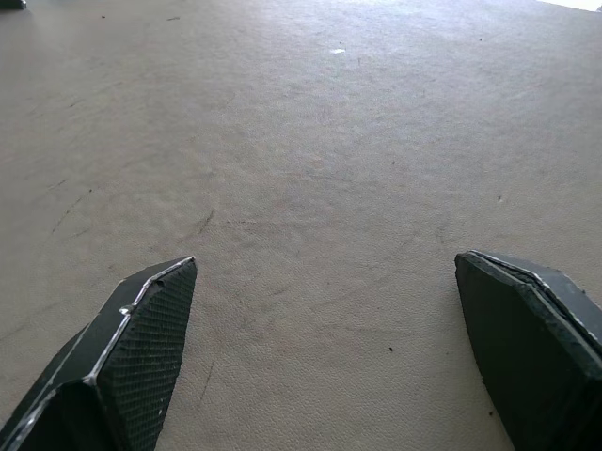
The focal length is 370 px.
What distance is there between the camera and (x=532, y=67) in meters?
0.172

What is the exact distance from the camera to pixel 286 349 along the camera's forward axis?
0.093 metres

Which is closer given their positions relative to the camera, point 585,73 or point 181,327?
point 181,327

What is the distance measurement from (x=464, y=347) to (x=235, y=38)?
0.661 ft

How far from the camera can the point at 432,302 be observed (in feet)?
0.325

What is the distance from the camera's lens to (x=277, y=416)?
83 millimetres

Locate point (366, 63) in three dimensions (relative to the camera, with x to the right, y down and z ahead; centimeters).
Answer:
(3.5, -8.0, 18.4)

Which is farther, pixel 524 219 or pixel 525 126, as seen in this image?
pixel 525 126

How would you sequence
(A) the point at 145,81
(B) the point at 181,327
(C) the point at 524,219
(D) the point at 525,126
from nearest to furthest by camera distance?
1. (B) the point at 181,327
2. (C) the point at 524,219
3. (D) the point at 525,126
4. (A) the point at 145,81

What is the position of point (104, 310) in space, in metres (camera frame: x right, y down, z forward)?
(-0.036, 0.016, 0.069)

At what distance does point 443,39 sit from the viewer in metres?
0.197

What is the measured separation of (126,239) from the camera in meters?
0.119

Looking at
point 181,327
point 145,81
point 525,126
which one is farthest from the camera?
point 145,81

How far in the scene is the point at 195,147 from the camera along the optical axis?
0.488 feet

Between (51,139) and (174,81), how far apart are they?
0.206 feet

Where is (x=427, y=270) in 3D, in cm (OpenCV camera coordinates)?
(3.7, 1.3, 10.6)

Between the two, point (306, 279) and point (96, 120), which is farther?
point (96, 120)

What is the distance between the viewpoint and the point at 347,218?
0.384 feet

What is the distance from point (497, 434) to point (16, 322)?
122 mm

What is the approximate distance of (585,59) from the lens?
173 millimetres

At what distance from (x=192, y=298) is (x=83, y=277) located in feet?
0.118

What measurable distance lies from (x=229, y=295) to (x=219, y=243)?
0.75 inches

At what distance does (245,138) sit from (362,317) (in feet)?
0.286
